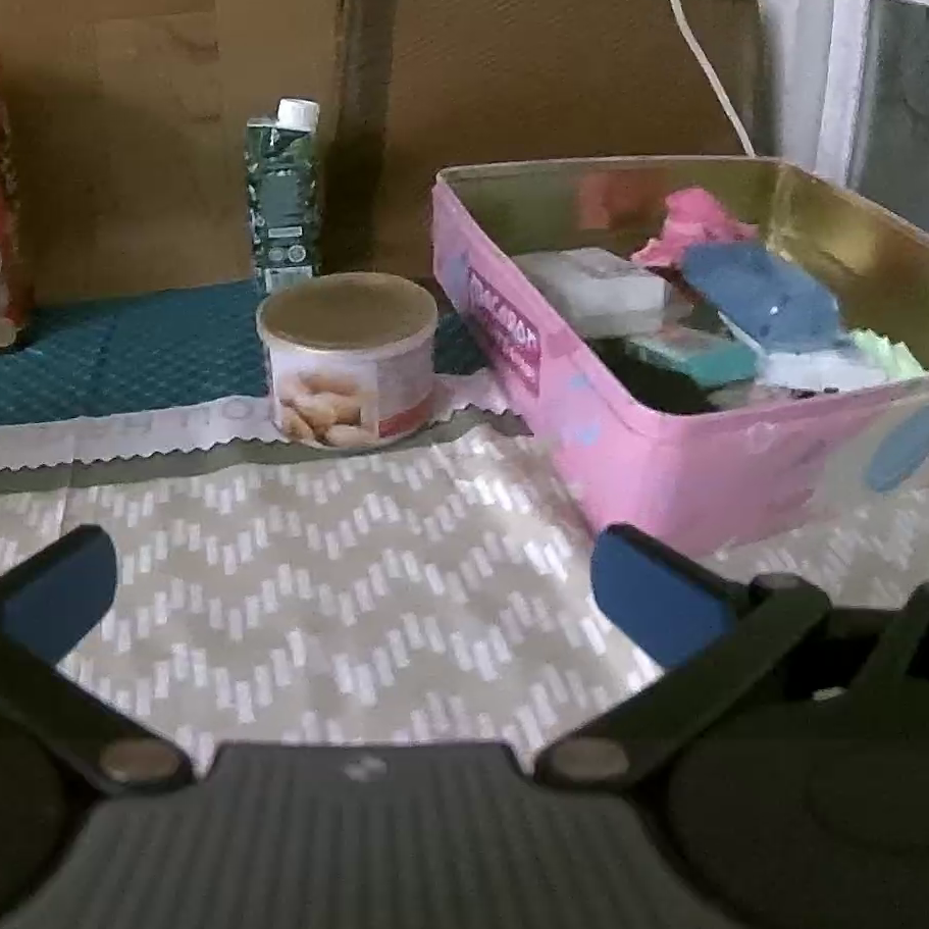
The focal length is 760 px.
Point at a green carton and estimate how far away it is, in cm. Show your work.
Location: (287, 196)
Edges: (248, 200), (316, 200)
Size in pixels = 316 - 248 = 68 px
Actual size ≈ 4.5 cm
Depth = focal length * actual size / size in pixels = 760 * 4.5 / 68 = 50.3 cm
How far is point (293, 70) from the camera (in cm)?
50.9
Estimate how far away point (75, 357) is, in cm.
42.4
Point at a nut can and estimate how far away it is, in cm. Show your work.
Location: (351, 359)
Edges: (269, 369), (434, 353)
Size in pixels = sqrt((434 - 269)^2 + (369 - 353)^2) = 166 px
Actual size ≈ 7.3 cm
Depth = focal length * actual size / size in pixels = 760 * 7.3 / 166 = 33.4 cm
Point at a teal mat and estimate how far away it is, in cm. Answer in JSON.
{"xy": [101, 359], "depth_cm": 42.0}
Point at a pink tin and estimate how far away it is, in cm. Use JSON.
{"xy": [794, 461], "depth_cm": 24.9}
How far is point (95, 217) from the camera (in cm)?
52.2
